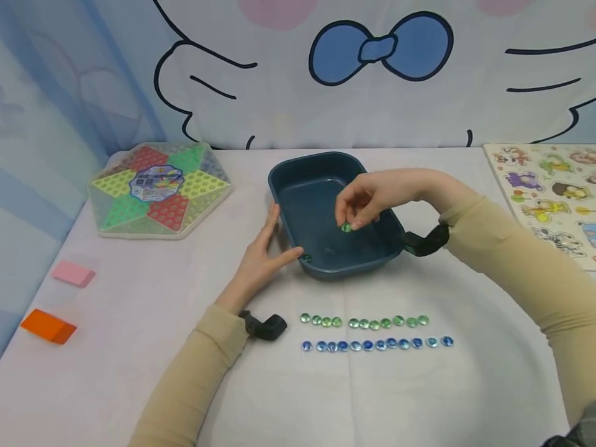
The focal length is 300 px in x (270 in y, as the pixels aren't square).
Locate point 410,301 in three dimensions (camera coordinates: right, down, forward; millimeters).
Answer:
(163, 126, 454)

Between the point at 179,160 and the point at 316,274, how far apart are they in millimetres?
381

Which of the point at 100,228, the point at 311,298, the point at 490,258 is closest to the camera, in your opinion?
the point at 490,258

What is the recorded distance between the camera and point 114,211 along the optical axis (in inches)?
20.70

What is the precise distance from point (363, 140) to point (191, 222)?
15.24 inches

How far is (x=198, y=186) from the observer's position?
0.561m

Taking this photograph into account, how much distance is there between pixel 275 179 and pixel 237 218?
4.15 inches

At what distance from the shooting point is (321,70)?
0.491 m

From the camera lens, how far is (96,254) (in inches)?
18.95

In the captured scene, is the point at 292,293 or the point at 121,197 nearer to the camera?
the point at 292,293

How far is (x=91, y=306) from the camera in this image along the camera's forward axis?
1.414 feet

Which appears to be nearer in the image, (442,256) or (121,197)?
(442,256)

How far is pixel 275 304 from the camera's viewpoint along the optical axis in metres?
0.442

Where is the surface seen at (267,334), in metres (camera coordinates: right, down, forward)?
(-0.040, 0.159, 0.387)

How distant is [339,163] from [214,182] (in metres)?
0.237

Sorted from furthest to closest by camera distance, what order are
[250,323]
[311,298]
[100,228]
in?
[100,228]
[311,298]
[250,323]

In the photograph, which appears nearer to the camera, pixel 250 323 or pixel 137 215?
pixel 250 323

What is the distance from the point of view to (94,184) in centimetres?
56.2

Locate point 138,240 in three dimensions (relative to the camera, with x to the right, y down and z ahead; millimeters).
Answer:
(-276, 32, 499)

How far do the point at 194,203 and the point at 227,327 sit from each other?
0.274m

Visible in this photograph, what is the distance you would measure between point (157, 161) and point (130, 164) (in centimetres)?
5.4

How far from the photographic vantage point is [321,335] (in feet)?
1.373

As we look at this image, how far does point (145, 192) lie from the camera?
1.795 feet
